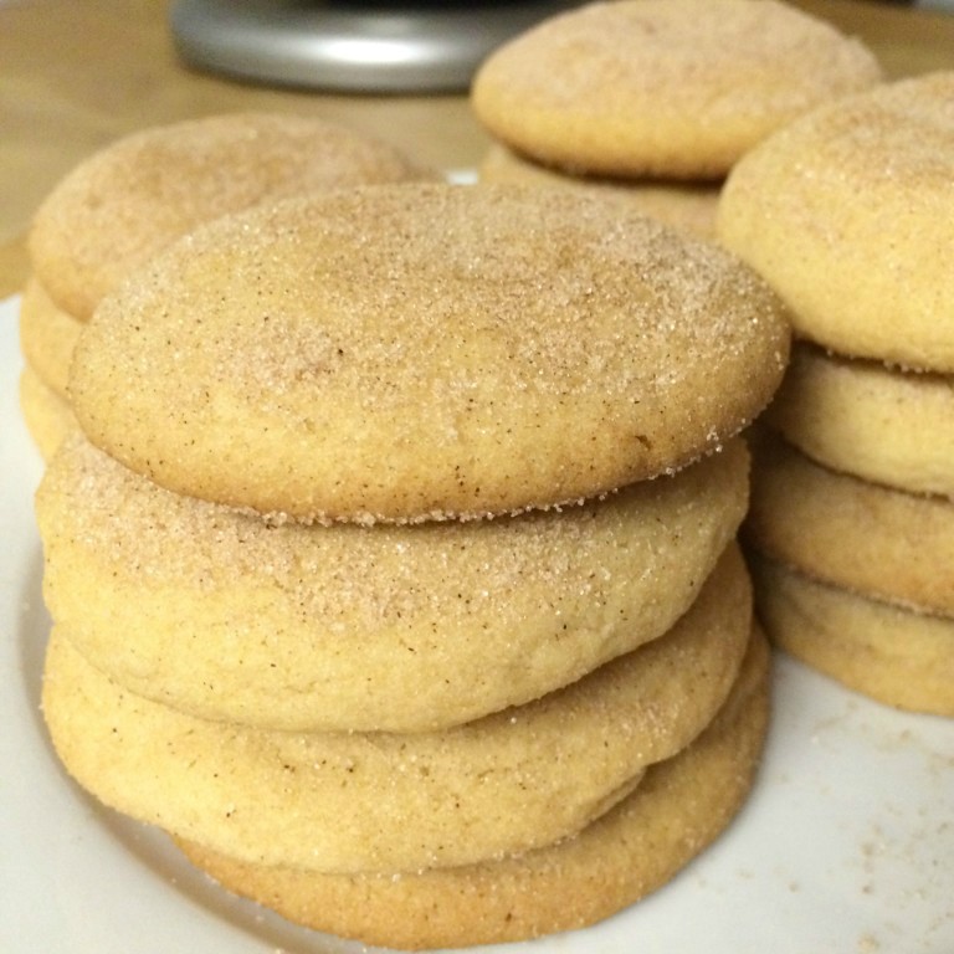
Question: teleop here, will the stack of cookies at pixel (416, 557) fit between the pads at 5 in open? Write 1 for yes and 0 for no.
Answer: 1

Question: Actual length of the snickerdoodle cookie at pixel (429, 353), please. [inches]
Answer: 2.9 in

